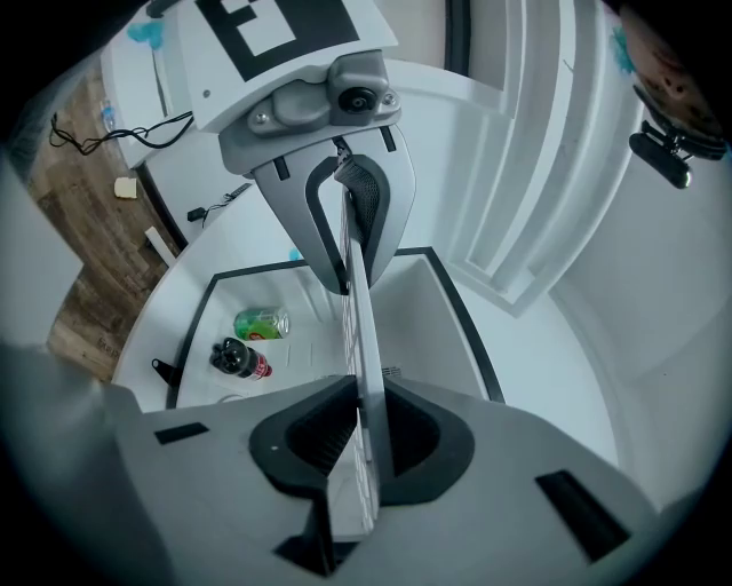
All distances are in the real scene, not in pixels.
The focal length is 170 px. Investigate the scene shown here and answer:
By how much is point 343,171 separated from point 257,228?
0.557m

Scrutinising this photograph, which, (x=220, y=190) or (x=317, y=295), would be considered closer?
(x=317, y=295)

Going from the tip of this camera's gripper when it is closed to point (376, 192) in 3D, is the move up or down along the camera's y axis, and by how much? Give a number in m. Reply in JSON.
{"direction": "up", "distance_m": 0.117}

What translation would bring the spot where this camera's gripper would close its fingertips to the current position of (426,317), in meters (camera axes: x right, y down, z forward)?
(0.120, -0.005, 0.203)

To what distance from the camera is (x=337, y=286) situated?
12.1cm

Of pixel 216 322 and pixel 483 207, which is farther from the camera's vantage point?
pixel 483 207

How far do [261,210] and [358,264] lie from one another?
62.5 centimetres

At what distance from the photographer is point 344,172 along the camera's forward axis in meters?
0.108

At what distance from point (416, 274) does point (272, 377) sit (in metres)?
0.407

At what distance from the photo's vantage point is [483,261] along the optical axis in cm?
112.0

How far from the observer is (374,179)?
9.7cm

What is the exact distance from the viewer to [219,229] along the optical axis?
0.334m

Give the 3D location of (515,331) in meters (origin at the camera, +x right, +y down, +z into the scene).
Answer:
(0.843, 0.224, 0.781)

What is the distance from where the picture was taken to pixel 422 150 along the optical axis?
0.653 meters

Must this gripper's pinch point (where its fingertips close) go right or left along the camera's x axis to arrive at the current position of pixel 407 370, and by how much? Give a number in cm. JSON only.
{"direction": "right", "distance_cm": 10.5}

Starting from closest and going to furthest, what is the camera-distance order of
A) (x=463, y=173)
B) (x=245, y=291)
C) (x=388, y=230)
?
1. (x=388, y=230)
2. (x=245, y=291)
3. (x=463, y=173)

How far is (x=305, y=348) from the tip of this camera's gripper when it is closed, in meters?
0.355

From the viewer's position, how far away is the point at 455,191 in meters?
0.818

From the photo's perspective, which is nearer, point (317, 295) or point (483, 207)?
point (317, 295)

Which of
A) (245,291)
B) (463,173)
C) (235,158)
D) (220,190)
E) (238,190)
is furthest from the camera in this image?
(463,173)

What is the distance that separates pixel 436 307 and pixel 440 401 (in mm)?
225

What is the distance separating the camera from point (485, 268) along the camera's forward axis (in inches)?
43.79

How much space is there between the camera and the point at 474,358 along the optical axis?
19.0cm

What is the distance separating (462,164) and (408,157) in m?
0.970

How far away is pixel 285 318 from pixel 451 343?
305 mm

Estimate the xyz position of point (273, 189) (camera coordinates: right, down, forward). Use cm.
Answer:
(-5.1, -5.7, 8.2)

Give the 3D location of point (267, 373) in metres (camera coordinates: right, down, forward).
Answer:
(-0.225, 0.187, 0.341)
